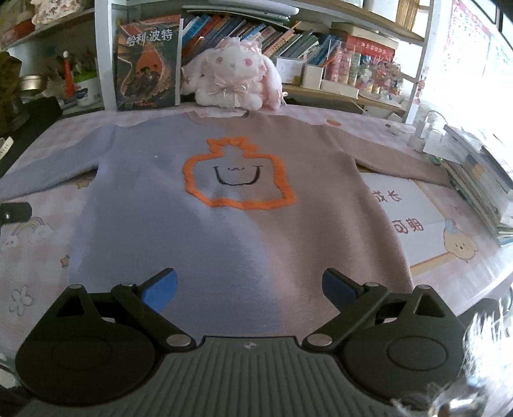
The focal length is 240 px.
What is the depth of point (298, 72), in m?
0.613
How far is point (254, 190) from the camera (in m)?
0.303
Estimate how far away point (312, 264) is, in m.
0.226
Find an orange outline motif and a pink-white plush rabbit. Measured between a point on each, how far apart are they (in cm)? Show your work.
Orange outline motif: at (216, 145), depth ~ 38.4 cm
Pink-white plush rabbit: at (232, 74), depth ~ 47.4 cm
Offset across the image ~ 20.1 cm
Depth offset = 47.4 - 38.4 = 9.0 cm
Straight-line distance = sqrt(offset across the image**2 + depth offset**2) = sqrt(20.1**2 + 9.0**2) = 22.0 cm
